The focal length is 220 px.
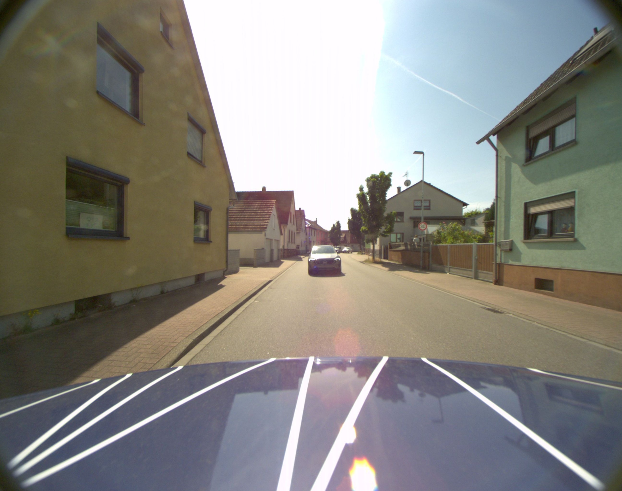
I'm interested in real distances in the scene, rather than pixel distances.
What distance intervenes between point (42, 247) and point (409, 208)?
99.2 ft

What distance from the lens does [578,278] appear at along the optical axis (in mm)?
5797

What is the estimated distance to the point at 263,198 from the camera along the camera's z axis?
3095 centimetres

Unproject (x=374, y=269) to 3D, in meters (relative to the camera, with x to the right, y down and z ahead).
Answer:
(4.68, 1.64, 16.37)

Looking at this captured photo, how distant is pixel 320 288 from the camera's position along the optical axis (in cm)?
892

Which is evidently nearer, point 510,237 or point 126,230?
point 126,230

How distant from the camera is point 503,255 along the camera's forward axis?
8423mm

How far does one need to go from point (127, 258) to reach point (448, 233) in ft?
61.2

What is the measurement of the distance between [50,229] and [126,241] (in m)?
1.28

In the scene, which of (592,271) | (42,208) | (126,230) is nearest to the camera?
(42,208)

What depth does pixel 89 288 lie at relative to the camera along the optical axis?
13.6ft

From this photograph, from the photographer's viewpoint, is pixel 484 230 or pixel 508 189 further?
pixel 484 230

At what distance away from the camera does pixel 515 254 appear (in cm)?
781

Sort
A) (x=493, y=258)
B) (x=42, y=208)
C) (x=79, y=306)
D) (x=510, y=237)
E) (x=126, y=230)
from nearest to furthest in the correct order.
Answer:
(x=42, y=208)
(x=79, y=306)
(x=126, y=230)
(x=510, y=237)
(x=493, y=258)

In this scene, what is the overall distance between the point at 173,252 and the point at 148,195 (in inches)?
68.6

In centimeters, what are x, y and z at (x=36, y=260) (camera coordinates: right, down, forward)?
(-428, 19, 340)

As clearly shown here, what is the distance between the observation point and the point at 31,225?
3.47m

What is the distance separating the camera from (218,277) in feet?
30.5

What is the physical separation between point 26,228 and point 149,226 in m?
2.23

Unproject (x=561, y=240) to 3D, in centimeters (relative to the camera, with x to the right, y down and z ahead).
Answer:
(732, -23, 641)

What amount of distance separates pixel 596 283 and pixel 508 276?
2.68 meters

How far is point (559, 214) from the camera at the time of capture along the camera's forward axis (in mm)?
6403

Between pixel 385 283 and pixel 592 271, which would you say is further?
pixel 385 283
